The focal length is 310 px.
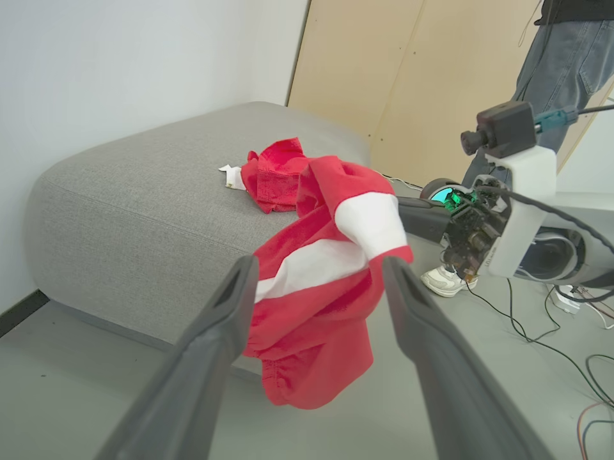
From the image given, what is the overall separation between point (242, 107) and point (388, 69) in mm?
989

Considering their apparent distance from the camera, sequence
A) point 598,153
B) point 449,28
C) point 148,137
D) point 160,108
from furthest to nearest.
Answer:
point 598,153, point 449,28, point 160,108, point 148,137

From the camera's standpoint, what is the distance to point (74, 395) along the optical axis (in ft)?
1.797

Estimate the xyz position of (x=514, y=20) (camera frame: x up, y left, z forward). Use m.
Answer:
(1.007, -0.990, 1.384)

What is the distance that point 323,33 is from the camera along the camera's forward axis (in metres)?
1.605

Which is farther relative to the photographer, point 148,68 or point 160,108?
point 160,108

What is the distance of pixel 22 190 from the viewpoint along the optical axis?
0.528 metres

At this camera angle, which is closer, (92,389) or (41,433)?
(41,433)

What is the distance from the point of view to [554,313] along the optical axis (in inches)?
43.68

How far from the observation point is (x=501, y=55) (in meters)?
1.476

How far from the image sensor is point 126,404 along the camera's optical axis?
1.825ft

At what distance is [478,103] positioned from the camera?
1.596 m

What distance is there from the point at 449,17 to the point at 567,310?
142.2cm

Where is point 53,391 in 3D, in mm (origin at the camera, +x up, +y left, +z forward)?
(-275, 430, 543)

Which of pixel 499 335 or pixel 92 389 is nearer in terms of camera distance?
pixel 92 389

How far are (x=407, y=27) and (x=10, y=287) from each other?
179.4 cm

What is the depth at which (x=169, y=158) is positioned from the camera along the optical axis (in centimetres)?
56.1

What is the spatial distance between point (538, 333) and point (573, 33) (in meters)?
0.891

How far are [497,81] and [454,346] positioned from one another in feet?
6.309

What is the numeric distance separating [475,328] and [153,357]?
0.879m

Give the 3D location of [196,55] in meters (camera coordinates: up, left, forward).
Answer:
(0.456, 0.289, 0.820)

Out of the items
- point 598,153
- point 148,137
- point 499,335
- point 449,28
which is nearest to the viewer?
point 148,137

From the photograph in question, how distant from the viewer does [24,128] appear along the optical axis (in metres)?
0.490
